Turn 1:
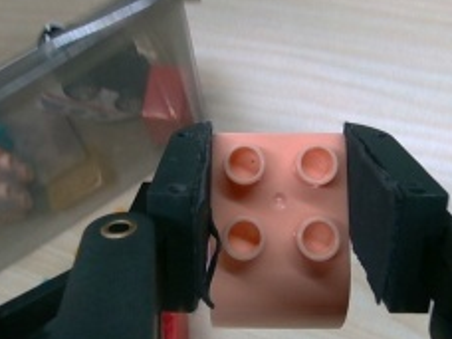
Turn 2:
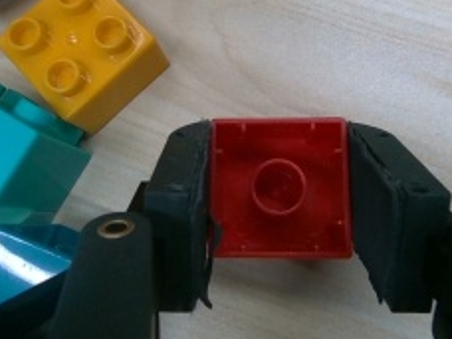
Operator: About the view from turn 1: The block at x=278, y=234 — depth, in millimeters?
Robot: Around 93 mm.
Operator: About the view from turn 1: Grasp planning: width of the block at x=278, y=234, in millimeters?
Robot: Close to 28 mm.
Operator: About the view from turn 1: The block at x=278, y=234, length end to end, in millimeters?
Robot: My estimate is 42 mm.
